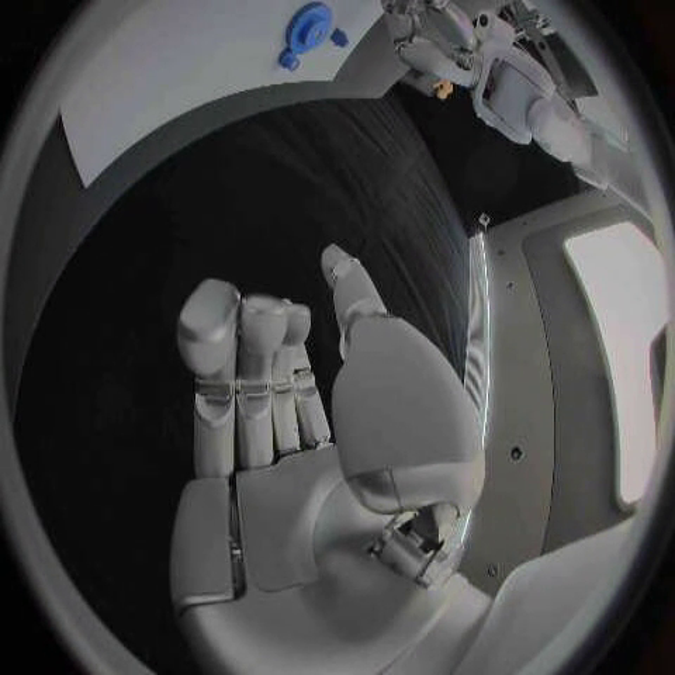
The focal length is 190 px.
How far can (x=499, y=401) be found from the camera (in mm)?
1085

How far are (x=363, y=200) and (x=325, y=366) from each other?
68.4cm

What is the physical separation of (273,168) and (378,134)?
1.015 meters

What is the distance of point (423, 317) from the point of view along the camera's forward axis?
104.0 centimetres

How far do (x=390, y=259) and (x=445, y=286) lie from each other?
0.718 meters

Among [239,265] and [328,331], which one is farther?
[328,331]

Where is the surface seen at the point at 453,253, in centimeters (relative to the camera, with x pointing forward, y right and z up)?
(158.2, 119.9, 66.0)

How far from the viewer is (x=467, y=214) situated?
2.006m

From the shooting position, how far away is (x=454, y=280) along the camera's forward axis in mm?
1487

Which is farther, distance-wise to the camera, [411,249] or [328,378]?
[411,249]

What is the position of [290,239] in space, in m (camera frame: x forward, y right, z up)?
(0.596, -0.139, 0.262)

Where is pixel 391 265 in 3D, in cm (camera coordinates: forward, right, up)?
(90.7, 30.2, 29.3)

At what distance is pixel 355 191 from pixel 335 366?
2.224 ft

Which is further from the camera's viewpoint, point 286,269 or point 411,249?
point 411,249

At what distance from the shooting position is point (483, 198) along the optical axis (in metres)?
1.728

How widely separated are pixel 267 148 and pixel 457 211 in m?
2.559

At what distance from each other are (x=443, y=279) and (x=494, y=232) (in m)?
1.542

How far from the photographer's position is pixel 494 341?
4.373 ft

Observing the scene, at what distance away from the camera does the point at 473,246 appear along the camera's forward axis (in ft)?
6.694

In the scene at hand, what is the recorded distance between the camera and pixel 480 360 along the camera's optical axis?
136.2cm

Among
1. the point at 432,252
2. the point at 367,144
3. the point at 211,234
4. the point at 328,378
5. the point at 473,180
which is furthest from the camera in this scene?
the point at 473,180

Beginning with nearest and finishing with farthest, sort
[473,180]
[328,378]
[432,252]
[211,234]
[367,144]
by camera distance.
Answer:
[211,234] → [328,378] → [367,144] → [432,252] → [473,180]

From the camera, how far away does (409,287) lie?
38.67 inches
